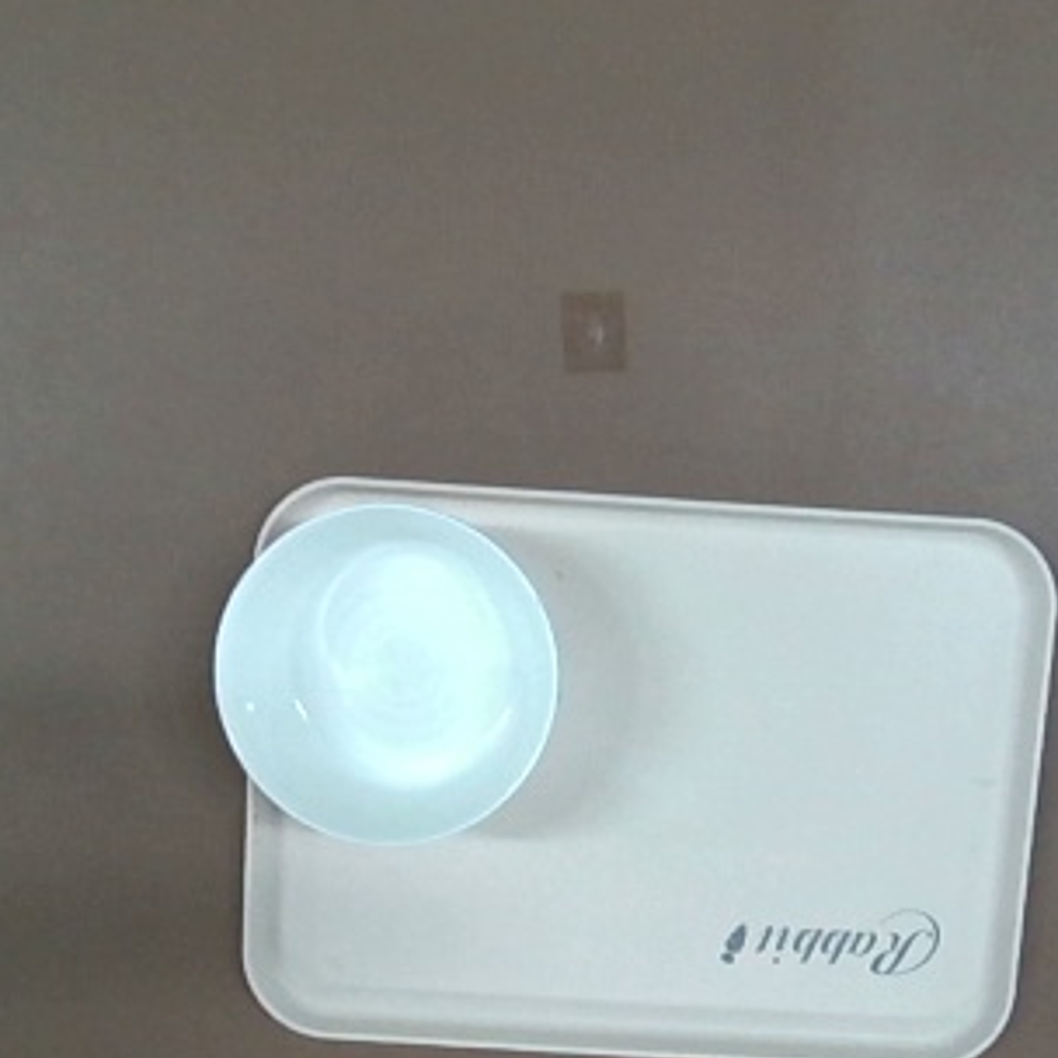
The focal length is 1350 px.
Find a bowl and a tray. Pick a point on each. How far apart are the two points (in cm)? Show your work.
Bowl: at (388, 642), depth ≈ 50.4 cm
Tray: at (760, 850), depth ≈ 53.4 cm
Offset in the image plane ≈ 16.4 cm
Depth offset = 53.4 - 50.4 = 3.0 cm
Total distance = √(offset in the image plane² + depth offset²) = √(16.4² + 3.0²) = 16.7 cm
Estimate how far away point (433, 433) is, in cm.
51.2
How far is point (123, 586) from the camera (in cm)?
51.8
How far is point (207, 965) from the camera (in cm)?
53.8
